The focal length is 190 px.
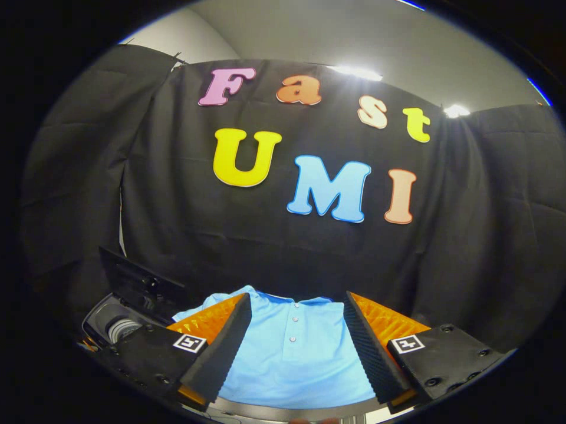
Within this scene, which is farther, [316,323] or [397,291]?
[397,291]

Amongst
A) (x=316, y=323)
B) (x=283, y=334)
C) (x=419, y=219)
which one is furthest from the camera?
(x=419, y=219)

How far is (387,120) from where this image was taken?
779 millimetres

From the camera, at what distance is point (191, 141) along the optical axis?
83.9 centimetres

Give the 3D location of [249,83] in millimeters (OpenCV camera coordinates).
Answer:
(-210, -802, 820)

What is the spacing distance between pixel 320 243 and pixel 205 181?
2.100ft

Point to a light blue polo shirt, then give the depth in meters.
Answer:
(292, 359), 0.201 meters

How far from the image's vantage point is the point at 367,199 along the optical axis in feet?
2.666

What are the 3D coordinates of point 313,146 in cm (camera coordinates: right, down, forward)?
(13.6, -35.1, 84.0)

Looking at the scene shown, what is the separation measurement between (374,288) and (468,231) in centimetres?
57.1

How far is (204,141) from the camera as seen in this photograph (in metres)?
0.853

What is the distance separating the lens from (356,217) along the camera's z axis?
0.822 metres

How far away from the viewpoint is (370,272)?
826mm

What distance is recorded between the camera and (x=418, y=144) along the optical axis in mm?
756

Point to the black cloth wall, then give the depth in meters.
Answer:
[452,247], 0.610 meters

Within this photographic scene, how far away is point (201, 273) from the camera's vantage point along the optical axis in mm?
862

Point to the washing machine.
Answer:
(118, 324)

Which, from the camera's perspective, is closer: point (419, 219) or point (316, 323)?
point (316, 323)

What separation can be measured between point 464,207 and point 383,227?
43.3cm

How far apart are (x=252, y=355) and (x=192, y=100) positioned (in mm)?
1208
